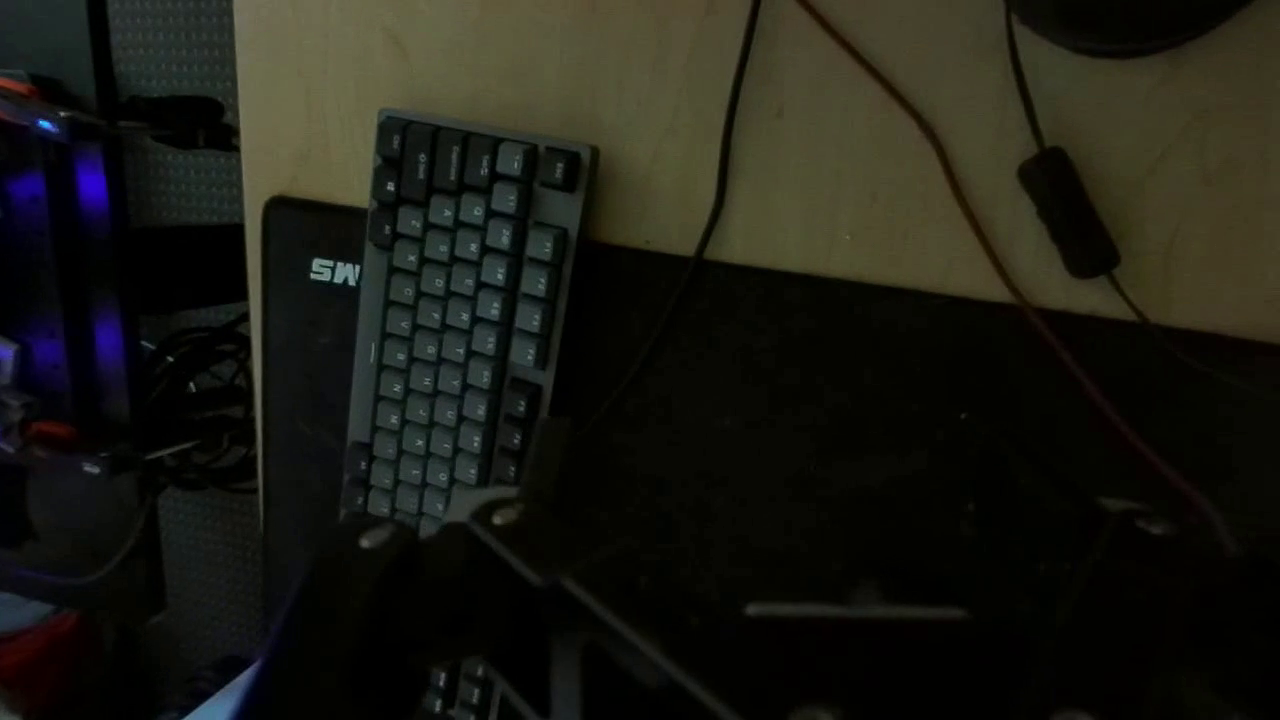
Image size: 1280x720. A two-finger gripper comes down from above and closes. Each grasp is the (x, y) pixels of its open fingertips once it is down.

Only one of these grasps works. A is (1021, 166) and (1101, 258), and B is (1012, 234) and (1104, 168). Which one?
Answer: B

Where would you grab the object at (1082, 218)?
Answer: [[1012, 230], [1108, 182]]

